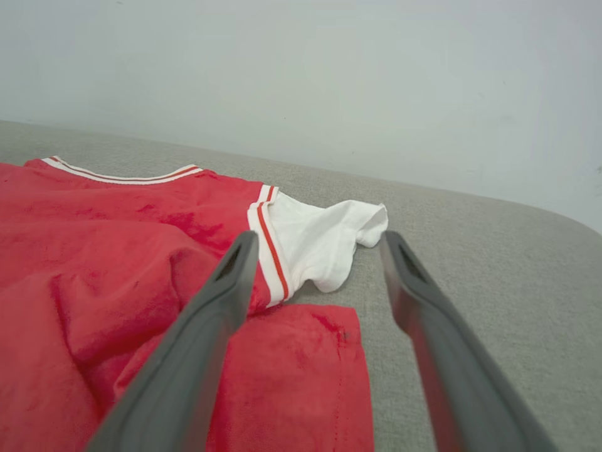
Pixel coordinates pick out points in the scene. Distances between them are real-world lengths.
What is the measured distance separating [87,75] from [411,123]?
1.958 ft

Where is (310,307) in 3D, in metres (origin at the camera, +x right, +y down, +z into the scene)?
(0.007, 0.055, 0.206)

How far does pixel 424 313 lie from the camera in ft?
0.24

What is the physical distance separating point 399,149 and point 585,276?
1.103 feet

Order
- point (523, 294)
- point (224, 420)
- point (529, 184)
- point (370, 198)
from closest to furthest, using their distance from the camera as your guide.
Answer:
point (224, 420), point (523, 294), point (370, 198), point (529, 184)

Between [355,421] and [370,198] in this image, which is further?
[370,198]

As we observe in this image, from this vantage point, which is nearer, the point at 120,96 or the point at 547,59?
the point at 547,59

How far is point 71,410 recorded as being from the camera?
0.430ft

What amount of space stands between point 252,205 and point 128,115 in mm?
482

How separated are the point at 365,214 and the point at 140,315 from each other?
17.8cm

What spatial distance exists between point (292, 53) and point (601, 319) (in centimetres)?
50.5

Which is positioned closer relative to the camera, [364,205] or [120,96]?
[364,205]

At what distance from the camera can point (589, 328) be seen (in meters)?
0.22

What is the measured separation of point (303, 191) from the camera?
0.34 meters

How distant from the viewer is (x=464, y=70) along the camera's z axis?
0.45m

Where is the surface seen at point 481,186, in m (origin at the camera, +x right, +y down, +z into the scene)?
(0.332, -0.072, 0.545)

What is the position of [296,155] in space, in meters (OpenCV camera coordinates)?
(-0.009, -0.133, 0.578)

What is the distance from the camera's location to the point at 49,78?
0.59m

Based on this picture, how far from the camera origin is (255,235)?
10.6cm

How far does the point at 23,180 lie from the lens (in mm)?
280

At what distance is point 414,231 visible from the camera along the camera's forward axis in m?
0.29

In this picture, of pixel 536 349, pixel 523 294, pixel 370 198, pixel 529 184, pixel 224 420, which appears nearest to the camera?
pixel 224 420

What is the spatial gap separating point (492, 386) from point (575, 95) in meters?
0.59
